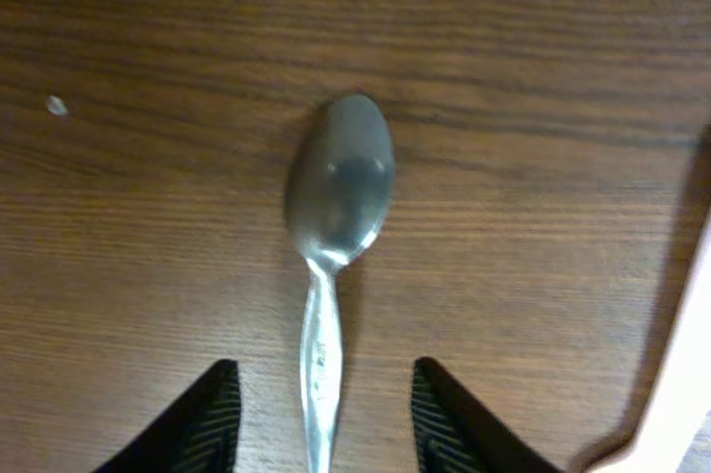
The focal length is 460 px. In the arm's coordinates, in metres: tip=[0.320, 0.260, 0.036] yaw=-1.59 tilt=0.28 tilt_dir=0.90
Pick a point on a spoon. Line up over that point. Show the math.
Spoon: at (342, 175)
Spot straight below the gripper: (358, 293)
Gap right in the picture ~ -0.003 m
Gap up in the picture ~ 0.038 m
Picture right, in the arm's axes = (cos(yaw), sin(yaw)) = (cos(-1.59), sin(-1.59)) = (-0.019, -1.000)
Picture up, in the arm's axes = (-sin(yaw), cos(yaw)) = (1.000, -0.019)
Move = gap right * picture right + gap up * picture up = -0.003 * (-0.019, -1.000) + 0.038 * (1.000, -0.019) = (0.038, 0.002) m
New position = tip + move = (0.320, 0.260) + (0.038, 0.002) = (0.358, 0.262) m
Distance to move = sqrt(0.038**2 + 0.002**2) = 0.038 m
Lined up already (within 0.02 m)? 0.038 >= 0.02, so no
